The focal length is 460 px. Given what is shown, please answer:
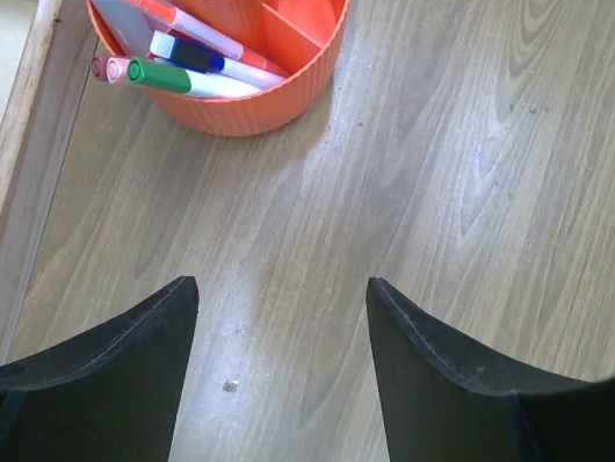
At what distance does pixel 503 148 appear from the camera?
0.34 meters

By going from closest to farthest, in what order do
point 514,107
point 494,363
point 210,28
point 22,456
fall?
1. point 22,456
2. point 494,363
3. point 210,28
4. point 514,107

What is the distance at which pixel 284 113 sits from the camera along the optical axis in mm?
289

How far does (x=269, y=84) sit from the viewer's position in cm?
28.1

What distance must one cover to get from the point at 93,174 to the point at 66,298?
9.3cm

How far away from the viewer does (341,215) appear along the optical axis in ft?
1.09

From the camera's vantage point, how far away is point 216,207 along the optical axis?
1.090 feet

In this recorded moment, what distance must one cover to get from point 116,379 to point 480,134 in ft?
1.05

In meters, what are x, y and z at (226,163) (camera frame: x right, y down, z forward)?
(-0.060, -0.050, 0.335)

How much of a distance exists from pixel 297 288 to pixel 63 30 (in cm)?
23.6

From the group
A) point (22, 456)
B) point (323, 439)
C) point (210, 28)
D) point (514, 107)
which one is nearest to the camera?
point (22, 456)

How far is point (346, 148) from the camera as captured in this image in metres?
0.34

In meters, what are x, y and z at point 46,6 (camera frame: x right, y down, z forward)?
(-0.168, -0.145, 0.288)

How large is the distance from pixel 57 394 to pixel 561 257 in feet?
1.15

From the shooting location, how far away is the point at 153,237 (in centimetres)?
33.0

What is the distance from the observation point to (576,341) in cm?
32.9

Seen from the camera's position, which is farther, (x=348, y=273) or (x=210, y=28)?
(x=348, y=273)

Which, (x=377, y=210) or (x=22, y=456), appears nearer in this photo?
(x=22, y=456)

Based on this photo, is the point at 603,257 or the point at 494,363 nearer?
the point at 494,363

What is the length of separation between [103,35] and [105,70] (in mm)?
46

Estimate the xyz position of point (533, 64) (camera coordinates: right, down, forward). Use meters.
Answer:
(0.172, -0.127, 0.346)

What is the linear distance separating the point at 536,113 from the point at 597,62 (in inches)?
2.49

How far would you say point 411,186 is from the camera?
1.103 ft
